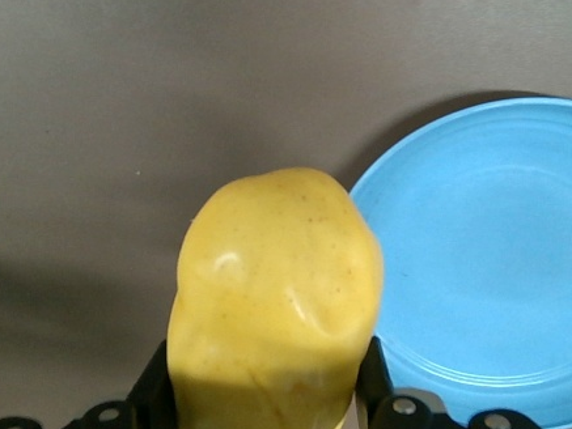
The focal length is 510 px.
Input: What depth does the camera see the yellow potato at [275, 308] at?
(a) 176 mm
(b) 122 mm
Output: b
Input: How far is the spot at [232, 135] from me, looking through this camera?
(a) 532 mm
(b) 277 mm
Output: b
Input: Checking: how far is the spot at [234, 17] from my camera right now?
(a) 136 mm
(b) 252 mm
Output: b
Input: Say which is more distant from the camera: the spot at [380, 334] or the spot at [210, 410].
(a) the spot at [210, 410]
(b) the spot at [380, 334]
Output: b
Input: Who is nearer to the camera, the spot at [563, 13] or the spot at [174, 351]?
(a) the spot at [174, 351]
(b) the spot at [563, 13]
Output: a
